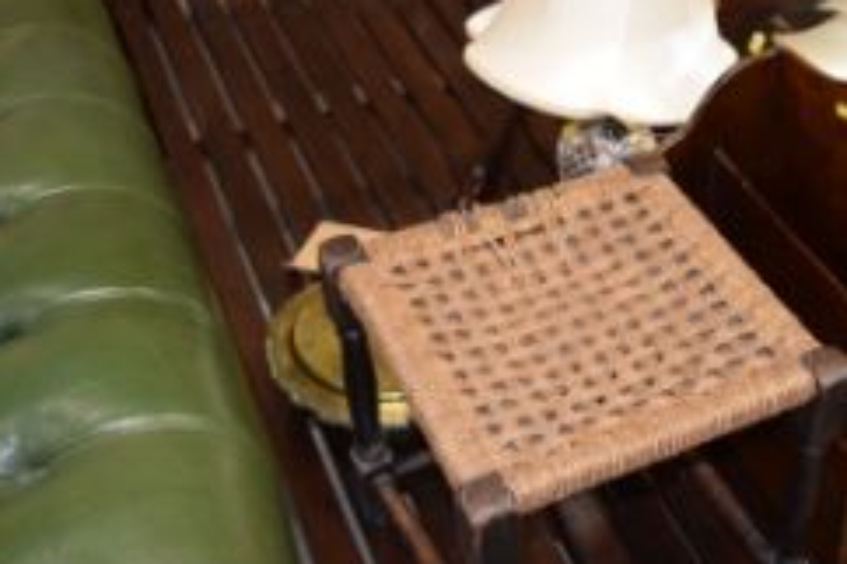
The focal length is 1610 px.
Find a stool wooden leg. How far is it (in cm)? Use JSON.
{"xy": [358, 383], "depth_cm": 149.8}
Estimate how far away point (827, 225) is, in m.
1.51
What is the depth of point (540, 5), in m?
1.54
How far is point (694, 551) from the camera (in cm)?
159.6
